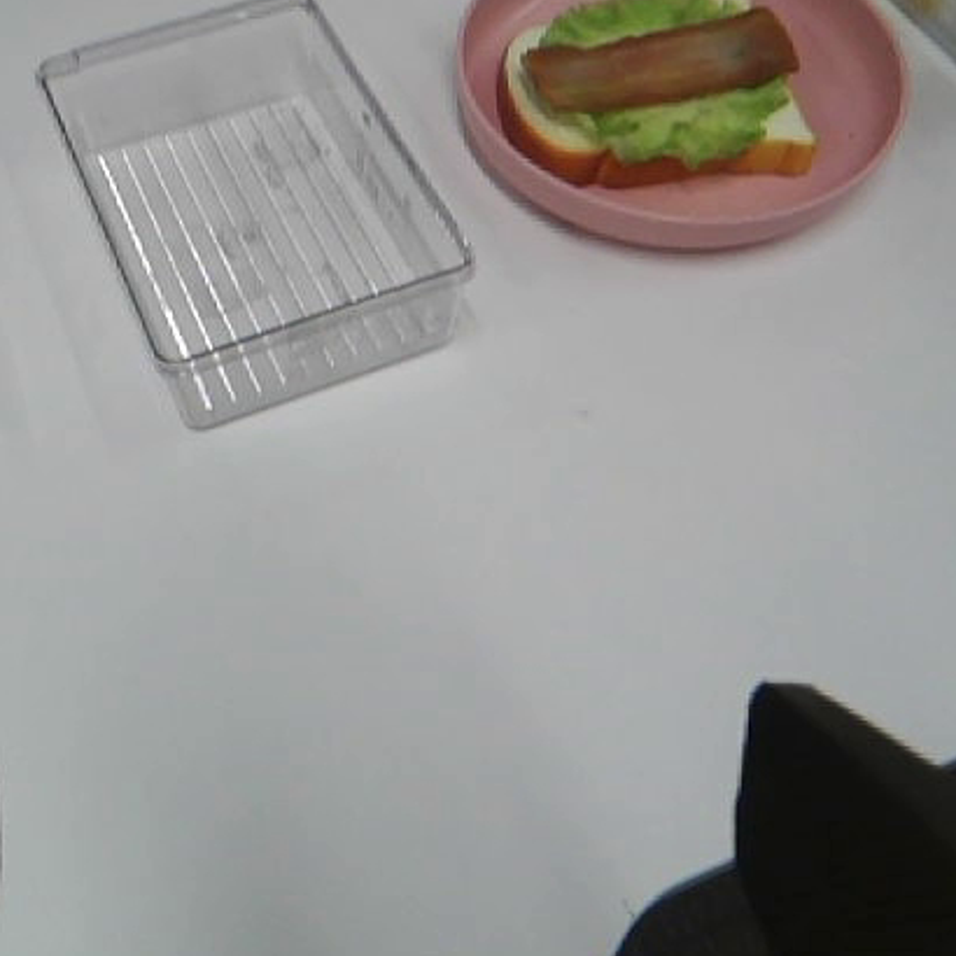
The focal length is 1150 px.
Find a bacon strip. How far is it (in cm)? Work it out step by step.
Position in the image: (723, 54)
Edges: (538, 87), (788, 41)
Span in the image = √((788 − 538)² + (87 − 41)²) = 254 px
Real span ≈ 12.0 cm
Distance = focal length × real span ÷ span in the image = 1150 × 12.0 ÷ 254 = 54.3 cm
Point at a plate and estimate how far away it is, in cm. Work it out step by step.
Position in the image: (847, 80)
Edges: (460, 106), (905, 106)
Span in the image = 905 − 460 = 445 px
Real span ≈ 20.1 cm
Distance = focal length × real span ÷ span in the image = 1150 × 20.1 ÷ 445 = 51.9 cm
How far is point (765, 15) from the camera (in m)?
0.55
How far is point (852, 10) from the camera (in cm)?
56.1
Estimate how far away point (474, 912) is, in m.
0.36
